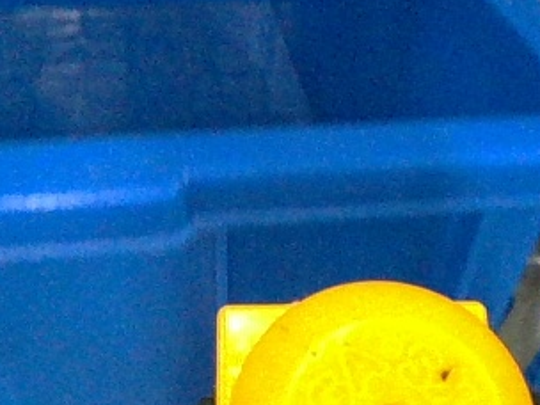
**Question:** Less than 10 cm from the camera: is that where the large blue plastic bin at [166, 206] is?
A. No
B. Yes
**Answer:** A

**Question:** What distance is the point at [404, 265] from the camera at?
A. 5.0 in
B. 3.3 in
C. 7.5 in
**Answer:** C

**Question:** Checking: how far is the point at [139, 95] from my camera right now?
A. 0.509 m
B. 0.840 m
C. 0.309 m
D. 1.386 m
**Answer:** A

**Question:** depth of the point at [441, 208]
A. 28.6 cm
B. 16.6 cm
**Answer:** B

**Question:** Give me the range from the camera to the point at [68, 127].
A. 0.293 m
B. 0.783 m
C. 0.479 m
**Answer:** C

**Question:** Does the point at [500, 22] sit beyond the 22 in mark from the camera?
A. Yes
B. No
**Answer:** B

